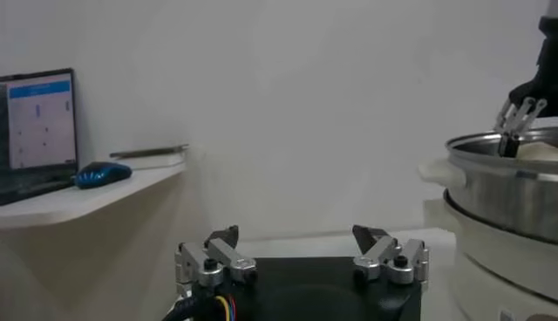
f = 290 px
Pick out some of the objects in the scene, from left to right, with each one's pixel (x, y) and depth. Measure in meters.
- black laptop: [38, 153]; 0.702 m
- blue computer mouse: [96, 174]; 0.471 m
- white electric steamer pot: [502, 212]; 0.270 m

